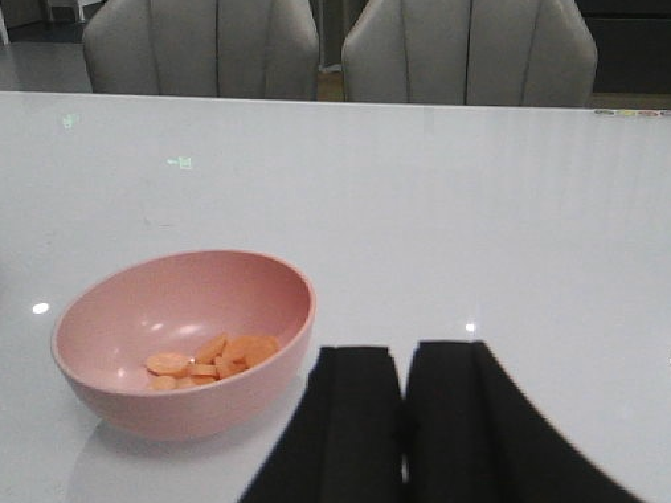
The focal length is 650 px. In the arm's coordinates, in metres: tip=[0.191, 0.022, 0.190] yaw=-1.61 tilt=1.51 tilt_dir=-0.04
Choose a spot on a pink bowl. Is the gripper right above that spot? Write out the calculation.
Pink bowl: pixel (167, 303)
Spot straight below the gripper: (405, 393)
Error right in the image ≈ -0.147 m
Error up in the image ≈ 0.251 m
Image right, in the arm's axes = (cos(yaw), sin(yaw)) = (cos(-1.61), sin(-1.61)) = (-0.039, -0.999)
Image up, in the arm's axes = (-sin(yaw), cos(yaw)) = (0.999, -0.039)
Move = error right × image right + error up × image up = -0.147 × (-0.039, -0.999) + 0.251 × (0.999, -0.039) = (0.256, 0.137) m
Target = tip + move = (0.191, 0.022) + (0.256, 0.137) = (0.447, 0.159) m
Length of the move = √(0.256² + 0.137²) = 0.290 m
Lined up (within 0.02 m)? 0.290 ≥ 0.02, so no
